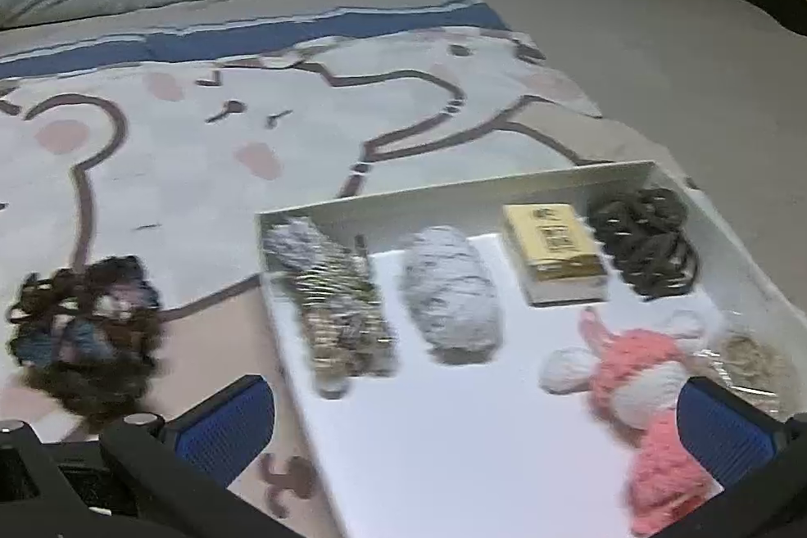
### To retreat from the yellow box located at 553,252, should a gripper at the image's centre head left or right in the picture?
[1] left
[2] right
[1] left

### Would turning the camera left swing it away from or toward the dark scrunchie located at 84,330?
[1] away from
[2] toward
[2] toward

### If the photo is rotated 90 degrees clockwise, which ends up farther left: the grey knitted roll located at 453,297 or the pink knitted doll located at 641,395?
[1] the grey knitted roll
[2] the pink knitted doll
[2] the pink knitted doll

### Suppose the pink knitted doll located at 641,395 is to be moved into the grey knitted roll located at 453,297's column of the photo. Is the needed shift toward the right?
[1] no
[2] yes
[1] no

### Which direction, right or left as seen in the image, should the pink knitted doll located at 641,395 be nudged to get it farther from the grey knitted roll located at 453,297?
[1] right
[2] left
[1] right

